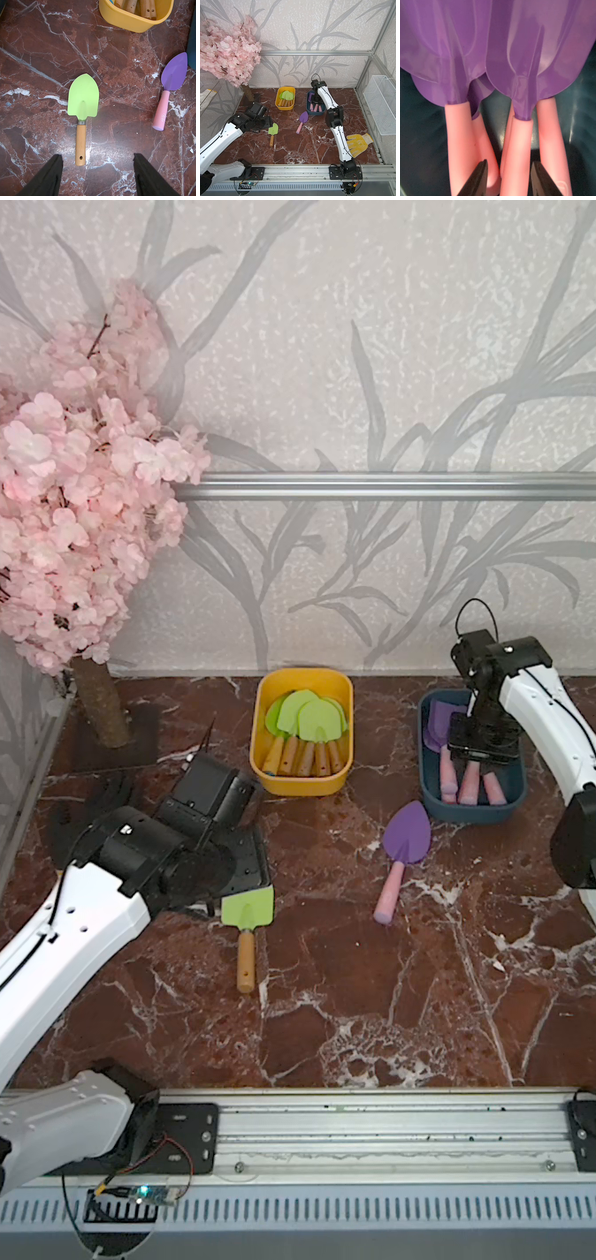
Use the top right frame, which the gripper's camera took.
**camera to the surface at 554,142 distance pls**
About 3.8 inches

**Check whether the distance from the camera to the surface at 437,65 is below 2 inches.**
Nope

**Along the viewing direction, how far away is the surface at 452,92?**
About 3.5 inches

